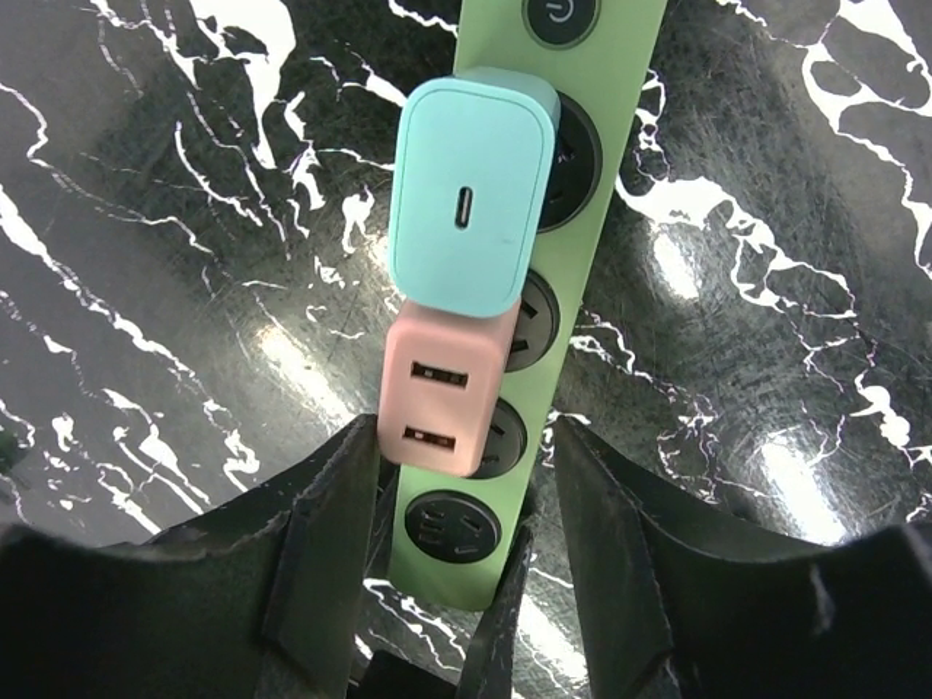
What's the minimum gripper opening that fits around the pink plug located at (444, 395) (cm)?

Around 2.7 cm

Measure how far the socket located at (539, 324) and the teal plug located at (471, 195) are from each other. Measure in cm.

Around 6.0 cm

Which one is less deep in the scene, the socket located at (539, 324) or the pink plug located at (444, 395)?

The pink plug

